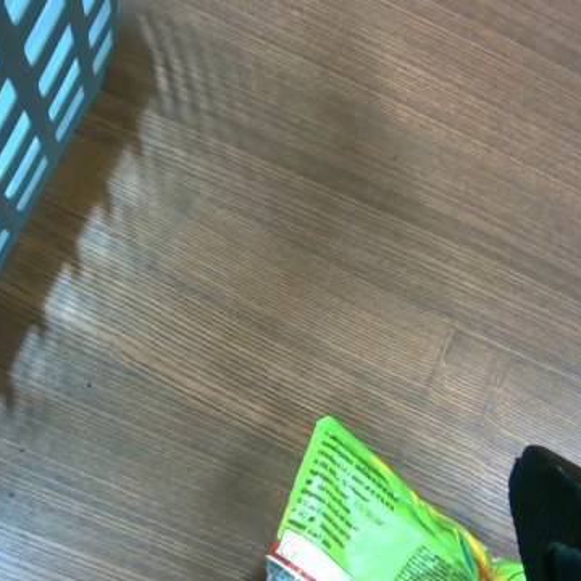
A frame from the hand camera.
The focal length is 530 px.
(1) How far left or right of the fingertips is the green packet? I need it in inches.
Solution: right: 2.0 inches
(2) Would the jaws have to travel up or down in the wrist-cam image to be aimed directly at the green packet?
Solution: down
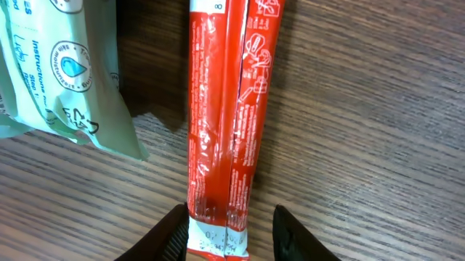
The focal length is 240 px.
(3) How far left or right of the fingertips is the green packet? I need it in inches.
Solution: left: 1.9 inches
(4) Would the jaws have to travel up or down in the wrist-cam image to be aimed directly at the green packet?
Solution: up
